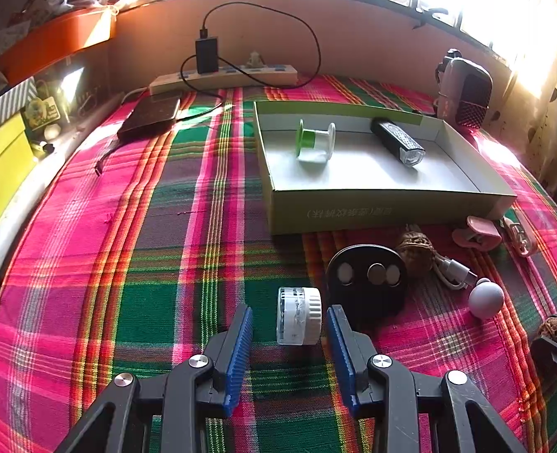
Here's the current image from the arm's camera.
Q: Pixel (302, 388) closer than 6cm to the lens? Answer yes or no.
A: no
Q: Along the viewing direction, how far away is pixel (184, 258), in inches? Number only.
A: 6
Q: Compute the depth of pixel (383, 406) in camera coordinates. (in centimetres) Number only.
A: 6
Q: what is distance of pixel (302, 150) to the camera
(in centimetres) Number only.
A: 23
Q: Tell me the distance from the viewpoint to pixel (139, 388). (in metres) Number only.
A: 0.06
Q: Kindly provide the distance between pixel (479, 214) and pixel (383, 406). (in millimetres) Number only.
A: 202
